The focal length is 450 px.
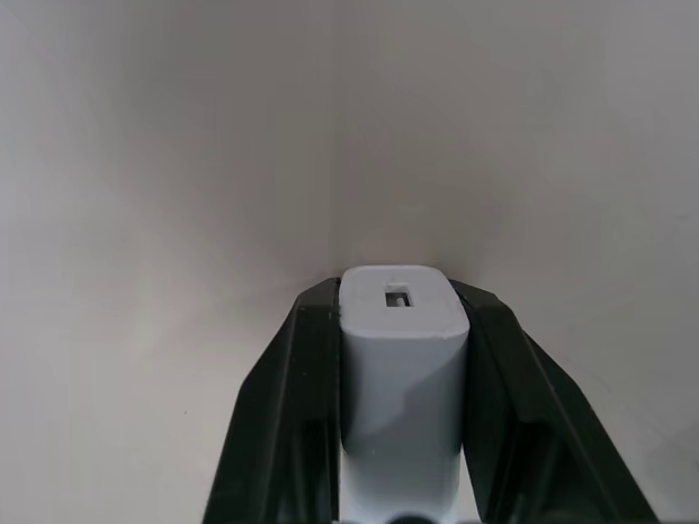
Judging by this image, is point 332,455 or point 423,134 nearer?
point 332,455

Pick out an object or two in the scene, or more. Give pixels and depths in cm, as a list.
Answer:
- white charger (401, 361): 7.3 cm

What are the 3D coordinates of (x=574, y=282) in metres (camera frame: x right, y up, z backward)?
(0.051, -0.005, -0.100)

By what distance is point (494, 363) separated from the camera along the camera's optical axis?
67 mm

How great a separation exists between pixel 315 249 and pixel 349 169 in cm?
1.9

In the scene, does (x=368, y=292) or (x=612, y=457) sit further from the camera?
(x=368, y=292)

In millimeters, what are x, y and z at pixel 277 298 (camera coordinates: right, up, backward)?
(-16, -8, -102)

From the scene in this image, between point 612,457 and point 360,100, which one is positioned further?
point 360,100

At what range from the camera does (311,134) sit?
0.09m

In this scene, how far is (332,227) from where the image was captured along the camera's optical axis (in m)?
0.10

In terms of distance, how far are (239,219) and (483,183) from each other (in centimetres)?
5.2

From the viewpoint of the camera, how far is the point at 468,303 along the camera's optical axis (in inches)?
3.30

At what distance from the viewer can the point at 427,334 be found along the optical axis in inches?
2.84

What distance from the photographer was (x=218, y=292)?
0.337 feet

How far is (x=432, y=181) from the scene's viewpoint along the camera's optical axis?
92mm

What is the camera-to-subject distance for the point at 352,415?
7.7 centimetres

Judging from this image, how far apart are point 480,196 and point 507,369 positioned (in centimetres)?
4.1
